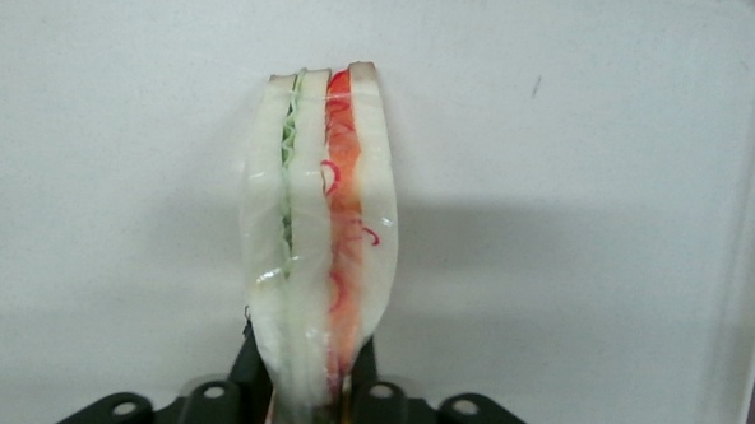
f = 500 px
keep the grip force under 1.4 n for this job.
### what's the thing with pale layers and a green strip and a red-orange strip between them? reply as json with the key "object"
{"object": "sandwich"}

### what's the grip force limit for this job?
1.4 n

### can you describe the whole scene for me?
a sandwich in clear plastic wrap is in the middle, with its filled edge facing the camera. black gripper fingers come in from the bottom on either side of its lower end. behind it is a plain whitish surface with soft shadows and a small dark mark.

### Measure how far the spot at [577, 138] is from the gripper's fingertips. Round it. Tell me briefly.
About 15 centimetres from the spot at [577, 138].

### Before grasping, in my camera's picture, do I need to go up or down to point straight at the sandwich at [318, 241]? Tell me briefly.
Up, in its own frame.

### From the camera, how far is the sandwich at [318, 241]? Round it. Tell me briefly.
15 centimetres from the camera.

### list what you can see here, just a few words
wrapped sandwich, black gripper fingers, whitish surface

